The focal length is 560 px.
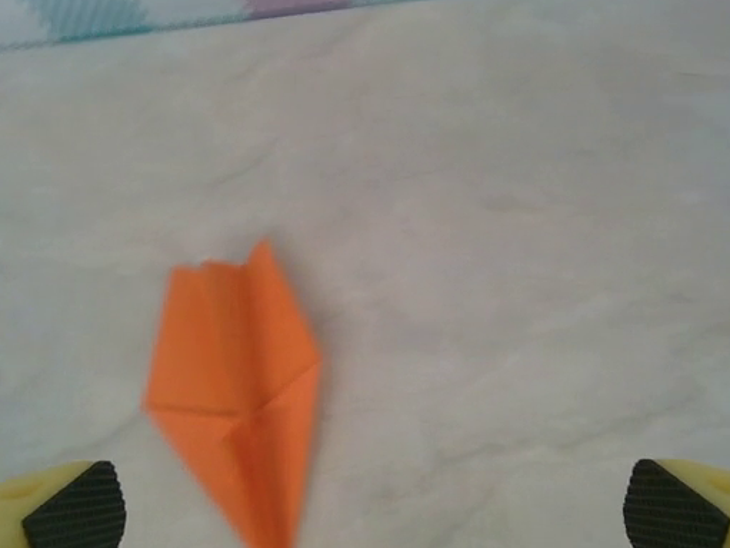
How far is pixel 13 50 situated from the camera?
1.566 feet

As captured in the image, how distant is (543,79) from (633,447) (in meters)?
0.251

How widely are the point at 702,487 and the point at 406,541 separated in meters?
0.259

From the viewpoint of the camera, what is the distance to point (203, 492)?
0.329 metres

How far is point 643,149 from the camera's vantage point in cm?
37.0

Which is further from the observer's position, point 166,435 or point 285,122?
point 285,122

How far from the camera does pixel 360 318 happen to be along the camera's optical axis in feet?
1.163

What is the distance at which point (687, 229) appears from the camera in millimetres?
347

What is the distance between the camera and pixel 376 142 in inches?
15.65

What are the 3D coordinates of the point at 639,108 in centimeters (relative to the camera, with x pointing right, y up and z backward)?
(18.7, 11.3, -38.1)

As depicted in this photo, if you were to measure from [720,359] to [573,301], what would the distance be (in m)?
0.086

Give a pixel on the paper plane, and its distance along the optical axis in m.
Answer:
(240, 391), 0.323 m

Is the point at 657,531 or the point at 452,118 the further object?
the point at 452,118

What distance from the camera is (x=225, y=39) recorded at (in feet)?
1.472

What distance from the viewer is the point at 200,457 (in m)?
0.317

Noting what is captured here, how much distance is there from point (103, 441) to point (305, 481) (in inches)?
5.19

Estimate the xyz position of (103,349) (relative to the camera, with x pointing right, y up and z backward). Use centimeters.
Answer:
(-17.3, -5.0, -37.0)
